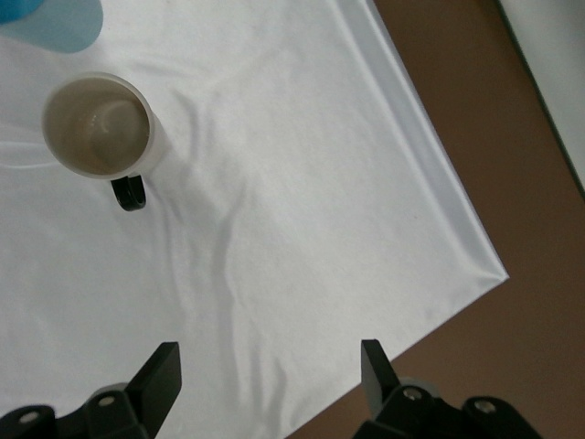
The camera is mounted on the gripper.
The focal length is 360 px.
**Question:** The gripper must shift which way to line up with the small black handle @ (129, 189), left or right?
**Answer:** left

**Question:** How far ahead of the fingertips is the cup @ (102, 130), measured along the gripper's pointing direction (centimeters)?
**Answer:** 24 cm

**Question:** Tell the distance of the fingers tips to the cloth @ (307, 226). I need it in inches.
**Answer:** 11 in

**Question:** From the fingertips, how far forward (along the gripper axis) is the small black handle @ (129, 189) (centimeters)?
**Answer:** 22 cm

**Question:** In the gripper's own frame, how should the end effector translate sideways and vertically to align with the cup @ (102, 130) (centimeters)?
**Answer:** left 20 cm and up 13 cm

